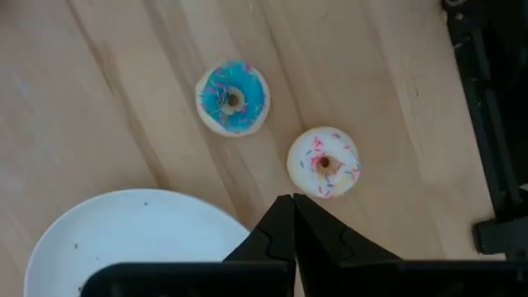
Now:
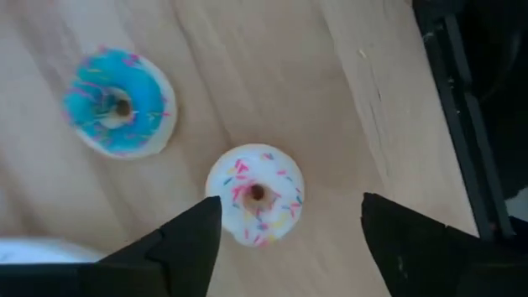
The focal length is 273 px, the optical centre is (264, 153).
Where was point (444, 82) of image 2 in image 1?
[468, 81]
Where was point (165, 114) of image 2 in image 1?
[265, 105]
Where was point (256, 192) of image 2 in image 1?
[323, 162]
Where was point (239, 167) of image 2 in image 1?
[317, 142]
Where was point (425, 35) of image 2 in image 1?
[455, 46]
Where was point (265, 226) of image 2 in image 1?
[332, 185]
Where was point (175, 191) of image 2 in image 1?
[263, 161]
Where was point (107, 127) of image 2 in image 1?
[226, 114]
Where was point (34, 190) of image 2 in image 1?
[165, 158]
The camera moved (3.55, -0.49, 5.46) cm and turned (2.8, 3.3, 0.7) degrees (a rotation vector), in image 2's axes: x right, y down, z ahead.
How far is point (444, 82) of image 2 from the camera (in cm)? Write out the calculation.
Same point in image 1: (468, 81)
Lens distortion: small
Corrected for the turn = (468, 81) rotated by (-2.8, -3.3, -0.7) degrees = (442, 95)
Parallax in y = 95 − 82 = 13 px
Pixels from centre = 95 − 153 = -58 px
Depth = (focal length × move down − pixels from centre × move ahead) / parallax = (273 × (-0.49) − (-58) × 5.46) / 13 = (-133.77 − (-316.68)) / 13 = 182.91 / 13 = 14.1 cm
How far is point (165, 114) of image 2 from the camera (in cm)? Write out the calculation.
Same point in image 1: (265, 105)
Lens distortion: small
Corrected for the turn = (265, 105) rotated by (-2.8, -3.3, -0.7) degrees = (249, 119)
Parallax in x = 249 − 165 = 84 px
Pixels from centre = 249 − 264 = -15 px
Depth = (focal length × move right − pixels from centre × move ahead) / parallax = (273 × 3.55 − (-15) × 5.46) / 84 = (969.15 − (-81.9)) / 84 = 1051.05 / 84 = 12.5 cm
